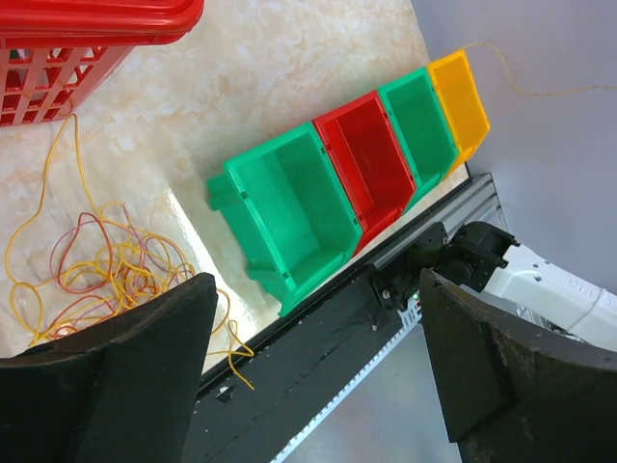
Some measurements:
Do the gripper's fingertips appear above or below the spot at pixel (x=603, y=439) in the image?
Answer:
Above
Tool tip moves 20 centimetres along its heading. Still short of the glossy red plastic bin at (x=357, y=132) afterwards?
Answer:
Yes
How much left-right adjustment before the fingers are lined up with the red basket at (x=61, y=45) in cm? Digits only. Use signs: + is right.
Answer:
-10.4
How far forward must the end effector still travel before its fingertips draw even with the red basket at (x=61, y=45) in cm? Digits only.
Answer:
7.3
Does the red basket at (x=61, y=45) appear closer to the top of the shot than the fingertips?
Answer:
Yes
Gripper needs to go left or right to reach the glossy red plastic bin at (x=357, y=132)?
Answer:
right
